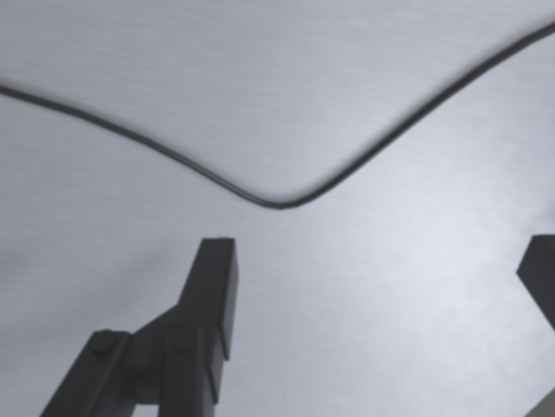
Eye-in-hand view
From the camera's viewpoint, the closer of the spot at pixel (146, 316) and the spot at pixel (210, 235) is the spot at pixel (210, 235).
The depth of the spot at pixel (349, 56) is 18.8 cm.
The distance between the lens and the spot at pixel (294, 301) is 30.0 cm.
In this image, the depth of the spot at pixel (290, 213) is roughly 24.8 cm.
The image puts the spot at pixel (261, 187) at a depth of 23.6 cm.
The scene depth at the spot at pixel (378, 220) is 25.2 cm.
